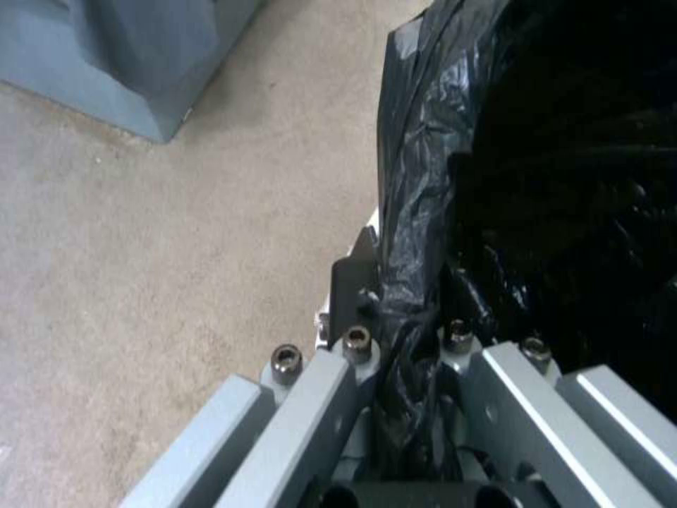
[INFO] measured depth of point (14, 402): 0.420 m
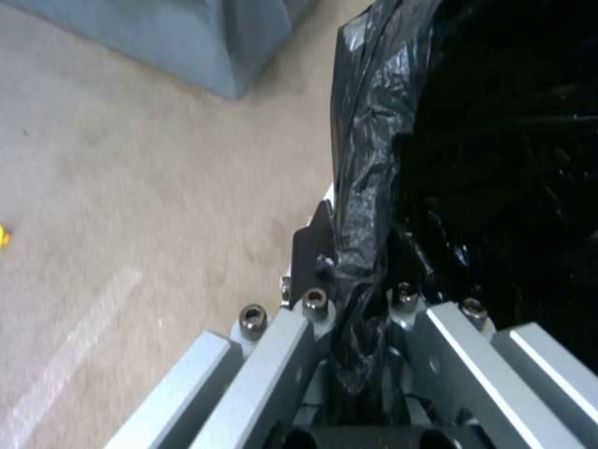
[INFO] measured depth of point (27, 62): 0.816 m
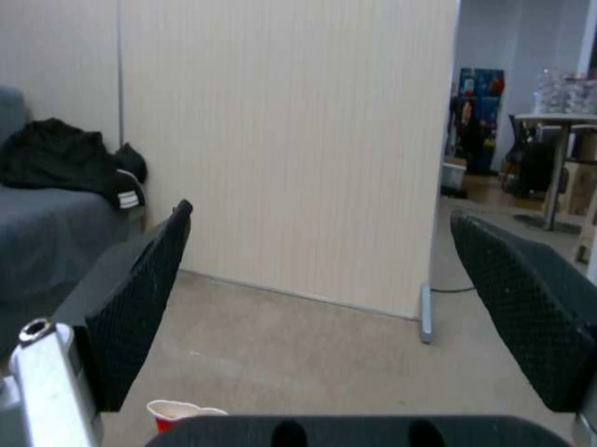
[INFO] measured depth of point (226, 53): 1.164 m
